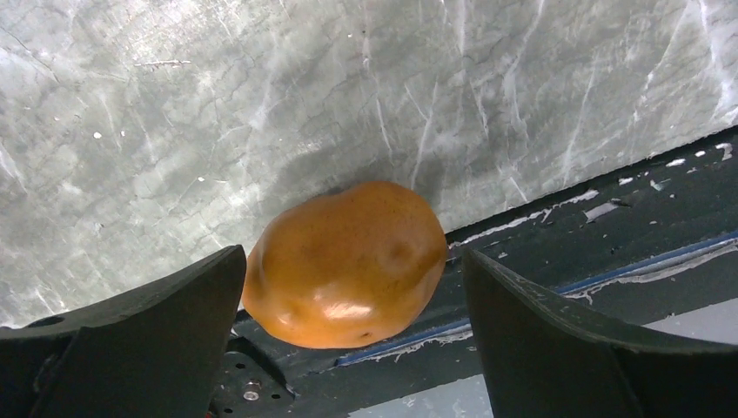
Is it the surface at (x=669, y=26) or the surface at (x=509, y=277) that's closer to the camera?
=> The surface at (x=509, y=277).
What's the depth of the orange fruit at (x=348, y=262) in this frame? No need to be exact.
=> 141 millimetres.
Which has the larger distance to the camera, the surface at (x=86, y=131) or the surface at (x=568, y=326)?
=> The surface at (x=86, y=131).
Given the surface at (x=726, y=183) and the surface at (x=70, y=112), return the one farther from the camera.
=> The surface at (x=726, y=183).
Tell me if the surface at (x=605, y=195) is nearer to the camera than 100 millimetres.
=> No.
Checking: how far is the orange fruit at (x=348, y=262) from the surface at (x=509, y=277)? No need to be exact.
=> 58 millimetres.
Quick check: how far is the surface at (x=568, y=326) from the surface at (x=669, y=26)? No need to be exact.
=> 136 millimetres.
